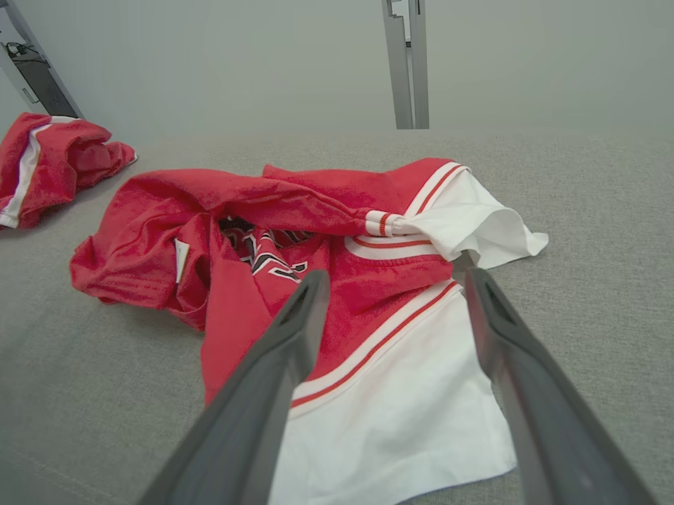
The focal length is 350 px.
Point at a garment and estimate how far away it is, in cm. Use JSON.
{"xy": [57, 158], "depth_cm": 40.5}
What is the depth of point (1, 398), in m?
0.25
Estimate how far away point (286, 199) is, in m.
0.23
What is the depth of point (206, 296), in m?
0.23
